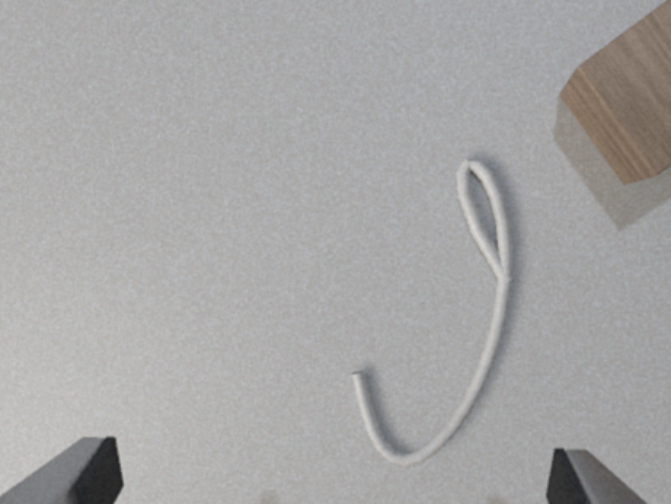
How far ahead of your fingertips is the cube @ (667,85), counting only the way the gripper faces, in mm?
135 millimeters
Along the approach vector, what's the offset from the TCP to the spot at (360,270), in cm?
18.2 centimeters
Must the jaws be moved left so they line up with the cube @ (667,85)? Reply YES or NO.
NO
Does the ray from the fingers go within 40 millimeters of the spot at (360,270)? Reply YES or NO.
YES
